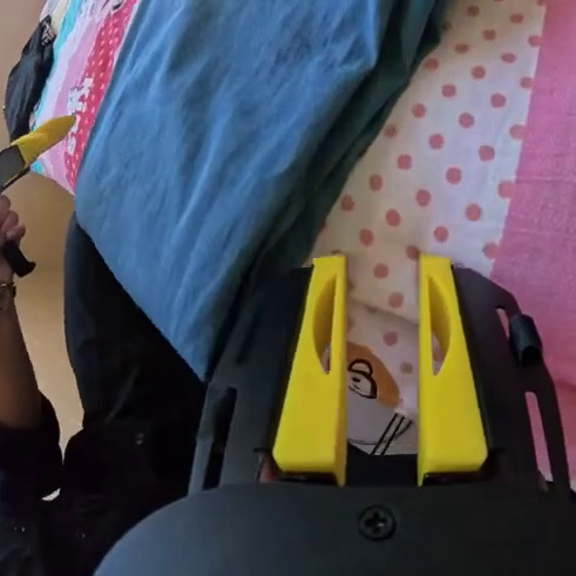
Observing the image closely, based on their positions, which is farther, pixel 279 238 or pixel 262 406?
pixel 279 238

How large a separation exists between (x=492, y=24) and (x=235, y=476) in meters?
0.222

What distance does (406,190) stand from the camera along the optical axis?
151mm

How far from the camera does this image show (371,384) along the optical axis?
0.646 feet

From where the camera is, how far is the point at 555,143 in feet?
0.347

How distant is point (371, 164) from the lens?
0.161 meters

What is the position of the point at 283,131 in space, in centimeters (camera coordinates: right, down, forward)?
(-0.6, -8.3, 16.5)

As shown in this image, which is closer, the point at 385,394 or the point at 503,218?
the point at 503,218

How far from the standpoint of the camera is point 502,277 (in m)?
0.128

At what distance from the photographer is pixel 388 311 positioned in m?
0.162

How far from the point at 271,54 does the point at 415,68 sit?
0.090 m

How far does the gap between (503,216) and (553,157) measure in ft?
0.126

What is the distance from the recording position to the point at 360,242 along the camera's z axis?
0.550 feet

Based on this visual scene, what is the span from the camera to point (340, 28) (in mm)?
144

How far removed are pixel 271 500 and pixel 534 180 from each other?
157mm

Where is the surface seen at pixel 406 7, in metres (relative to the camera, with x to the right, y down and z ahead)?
(0.051, -0.145, 0.121)

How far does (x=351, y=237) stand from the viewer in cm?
17.1

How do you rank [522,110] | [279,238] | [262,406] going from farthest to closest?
[279,238]
[522,110]
[262,406]

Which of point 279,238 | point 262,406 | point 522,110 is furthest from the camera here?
point 279,238

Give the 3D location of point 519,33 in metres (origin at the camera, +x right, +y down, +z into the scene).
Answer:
(0.112, -0.136, 0.108)

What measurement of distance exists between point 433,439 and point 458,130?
143 mm

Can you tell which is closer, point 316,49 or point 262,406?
point 262,406

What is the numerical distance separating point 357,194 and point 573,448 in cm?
18.9
